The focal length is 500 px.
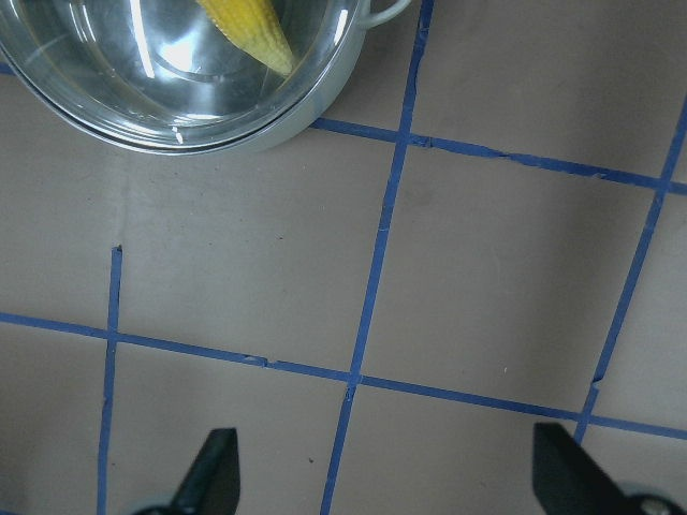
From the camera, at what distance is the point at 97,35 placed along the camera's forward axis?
0.368 metres

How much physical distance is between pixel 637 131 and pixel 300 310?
0.341 metres

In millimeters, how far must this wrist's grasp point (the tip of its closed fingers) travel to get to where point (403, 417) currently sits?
368

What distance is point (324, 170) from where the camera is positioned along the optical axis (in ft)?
1.467

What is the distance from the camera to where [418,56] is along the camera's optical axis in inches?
16.53

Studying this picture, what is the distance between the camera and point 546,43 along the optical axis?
1.359 feet

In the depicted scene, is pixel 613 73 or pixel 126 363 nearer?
pixel 613 73

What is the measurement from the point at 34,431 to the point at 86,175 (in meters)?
0.285

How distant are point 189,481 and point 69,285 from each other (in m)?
0.433

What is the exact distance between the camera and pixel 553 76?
421 millimetres

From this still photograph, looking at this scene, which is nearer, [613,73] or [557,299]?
[613,73]

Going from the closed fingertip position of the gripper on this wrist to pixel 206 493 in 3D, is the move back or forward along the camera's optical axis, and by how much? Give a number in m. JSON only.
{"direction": "back", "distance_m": 0.047}

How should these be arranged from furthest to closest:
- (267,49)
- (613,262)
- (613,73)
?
(613,262)
(613,73)
(267,49)

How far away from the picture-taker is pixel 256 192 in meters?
0.454

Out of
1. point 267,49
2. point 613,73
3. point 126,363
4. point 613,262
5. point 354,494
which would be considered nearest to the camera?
point 267,49

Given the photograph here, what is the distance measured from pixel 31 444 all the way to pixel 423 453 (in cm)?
41.7

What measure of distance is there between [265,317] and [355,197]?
0.145 m

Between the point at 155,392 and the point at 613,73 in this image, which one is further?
the point at 155,392

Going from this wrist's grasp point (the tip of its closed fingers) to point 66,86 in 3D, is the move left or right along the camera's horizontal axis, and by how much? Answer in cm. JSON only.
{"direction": "left", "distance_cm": 19.6}

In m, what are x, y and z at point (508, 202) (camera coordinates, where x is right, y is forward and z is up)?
(0.147, 0.450, 0.051)

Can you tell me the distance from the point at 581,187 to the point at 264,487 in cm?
44.0

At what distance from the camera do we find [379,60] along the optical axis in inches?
16.62

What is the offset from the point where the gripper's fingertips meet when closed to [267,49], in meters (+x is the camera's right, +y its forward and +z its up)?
(-0.067, 0.190, 0.205)

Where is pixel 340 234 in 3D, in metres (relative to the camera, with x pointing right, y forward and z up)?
(-0.004, 0.462, 0.023)

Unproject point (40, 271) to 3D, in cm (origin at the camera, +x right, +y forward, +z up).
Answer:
(-29.4, 47.9, -1.2)

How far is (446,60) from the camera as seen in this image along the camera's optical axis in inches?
16.54

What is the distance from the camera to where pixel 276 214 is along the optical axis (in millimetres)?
459
